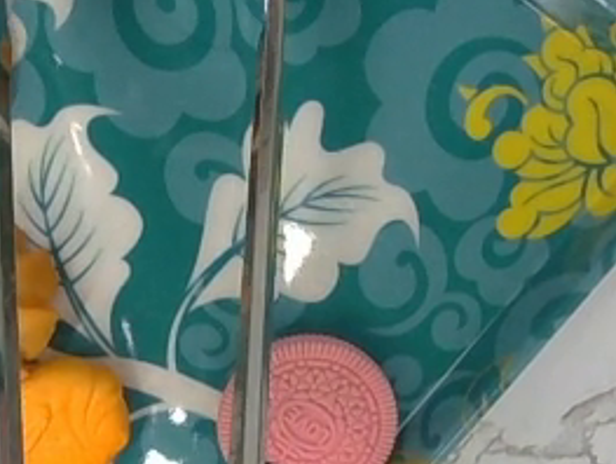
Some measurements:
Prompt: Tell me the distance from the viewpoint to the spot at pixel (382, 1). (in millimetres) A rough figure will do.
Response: It's about 222 millimeters away.

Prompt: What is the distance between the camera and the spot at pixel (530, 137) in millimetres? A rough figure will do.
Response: Approximately 231 millimeters.

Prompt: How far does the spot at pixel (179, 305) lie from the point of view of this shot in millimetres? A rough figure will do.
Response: 226 millimeters or so.

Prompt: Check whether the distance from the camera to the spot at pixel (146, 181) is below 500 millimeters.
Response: yes

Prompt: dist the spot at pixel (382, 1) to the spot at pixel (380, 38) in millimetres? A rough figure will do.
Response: That's roughly 8 millimeters.

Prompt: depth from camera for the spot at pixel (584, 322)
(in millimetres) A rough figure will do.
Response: Looks like 243 millimeters.

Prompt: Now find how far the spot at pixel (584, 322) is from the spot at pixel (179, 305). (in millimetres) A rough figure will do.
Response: It comes to 101 millimeters.

